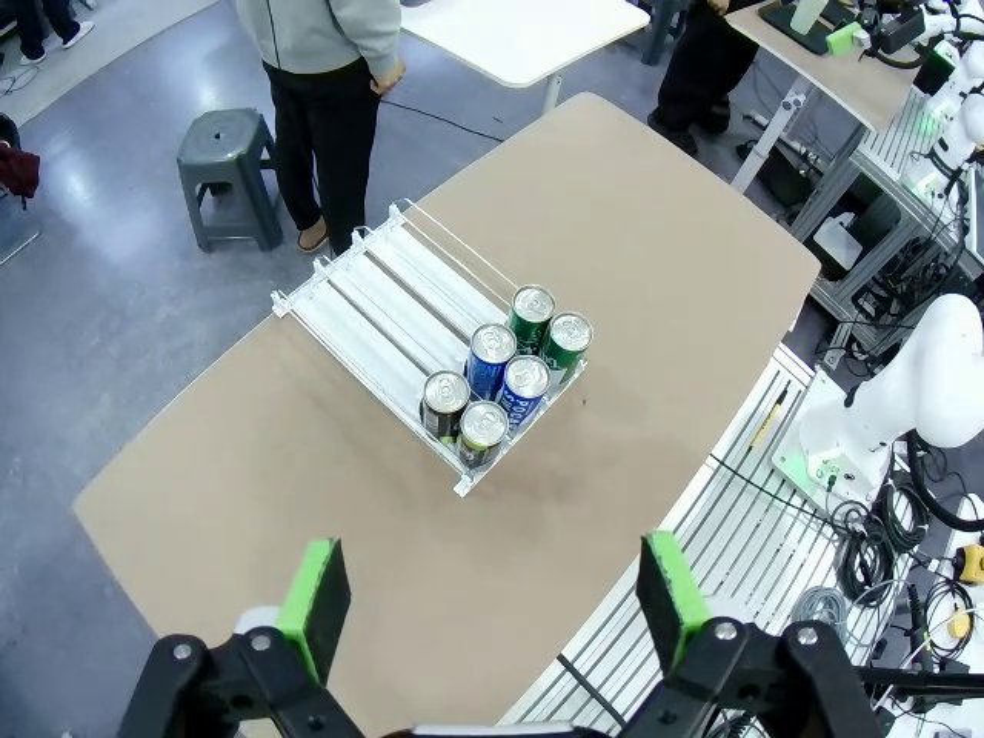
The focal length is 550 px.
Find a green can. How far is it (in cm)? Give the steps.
Pixel: (534, 306)
Edges: (509, 313), (546, 326)
Size in pixels = √((546 - 509)² + (326 - 313)²) = 39 px
True size ≈ 4.5 cm
Distance from the camera = focal length · true size / size in pixels = 550 · 4.5 / 39 = 63.5 cm
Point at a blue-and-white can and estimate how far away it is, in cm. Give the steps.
Pixel: (528, 375)
Edges: (503, 390), (542, 397)
Size in pixels = √((542 - 503)² + (397 - 390)²) = 40 px
True size ≈ 4.3 cm
Distance from the camera = focal length · true size / size in pixels = 550 · 4.3 / 40 = 59.1 cm
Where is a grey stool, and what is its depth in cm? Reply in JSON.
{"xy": [220, 157], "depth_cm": 146.4}
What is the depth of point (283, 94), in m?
1.210
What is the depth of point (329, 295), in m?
0.767
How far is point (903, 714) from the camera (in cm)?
65.7
